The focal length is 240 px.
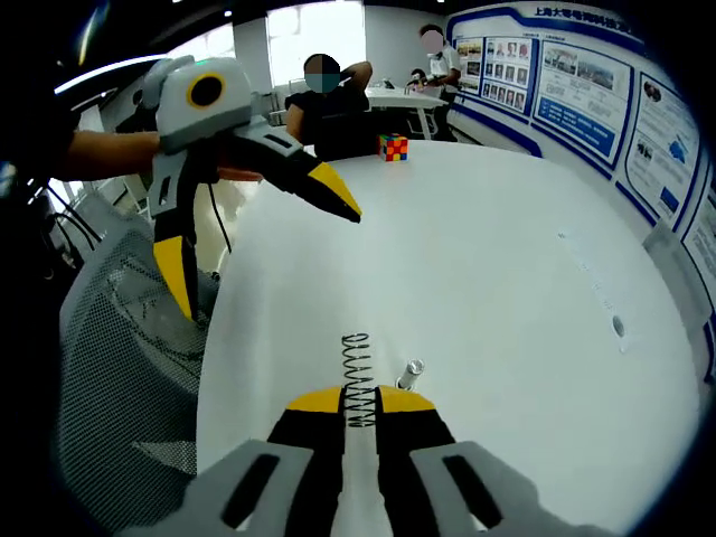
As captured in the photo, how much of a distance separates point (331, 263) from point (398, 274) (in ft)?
0.279

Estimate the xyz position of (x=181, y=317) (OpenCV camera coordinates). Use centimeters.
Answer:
(-22.8, 5.1, 23.2)

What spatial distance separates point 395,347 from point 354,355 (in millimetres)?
41

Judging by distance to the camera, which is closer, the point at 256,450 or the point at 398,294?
the point at 256,450

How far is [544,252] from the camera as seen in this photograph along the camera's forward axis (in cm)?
30.7

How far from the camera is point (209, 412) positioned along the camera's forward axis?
171 mm

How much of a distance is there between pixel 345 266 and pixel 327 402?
0.707 feet

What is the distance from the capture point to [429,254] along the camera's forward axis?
304mm

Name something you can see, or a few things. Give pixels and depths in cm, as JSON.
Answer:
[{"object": "spring", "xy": [358, 376], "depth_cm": 20.4}, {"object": "upright pin", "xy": [410, 369], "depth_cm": 15.2}]

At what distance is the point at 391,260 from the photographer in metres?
0.299

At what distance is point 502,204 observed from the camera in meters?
0.396

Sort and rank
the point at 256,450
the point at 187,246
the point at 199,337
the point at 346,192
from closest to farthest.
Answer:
the point at 256,450, the point at 187,246, the point at 346,192, the point at 199,337

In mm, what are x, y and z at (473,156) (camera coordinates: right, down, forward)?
(323, -352, 566)

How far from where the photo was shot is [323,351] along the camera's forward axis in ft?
0.724

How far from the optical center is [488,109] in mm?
2335

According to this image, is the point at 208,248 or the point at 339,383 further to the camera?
the point at 208,248

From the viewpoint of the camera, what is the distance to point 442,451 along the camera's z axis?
0.051 m

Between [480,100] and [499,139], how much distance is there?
0.757 metres
